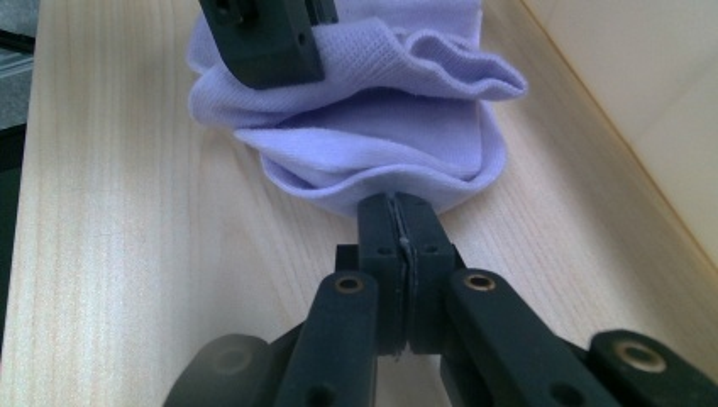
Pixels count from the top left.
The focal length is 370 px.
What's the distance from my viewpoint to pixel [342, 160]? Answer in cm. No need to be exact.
roughly 9 centimeters
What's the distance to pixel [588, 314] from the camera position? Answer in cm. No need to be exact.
roughly 10 centimeters
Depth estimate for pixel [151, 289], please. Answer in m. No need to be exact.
roughly 0.11 meters
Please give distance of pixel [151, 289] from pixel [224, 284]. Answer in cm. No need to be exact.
roughly 2 centimeters
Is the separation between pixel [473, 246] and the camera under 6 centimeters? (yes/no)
no
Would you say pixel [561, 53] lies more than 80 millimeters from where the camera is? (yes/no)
yes
